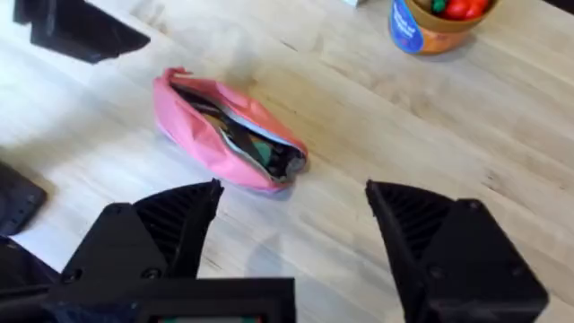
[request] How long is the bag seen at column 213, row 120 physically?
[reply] 22.1 cm
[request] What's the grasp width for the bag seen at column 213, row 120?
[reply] 10.5 cm
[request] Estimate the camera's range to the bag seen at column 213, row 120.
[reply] 40.5 cm
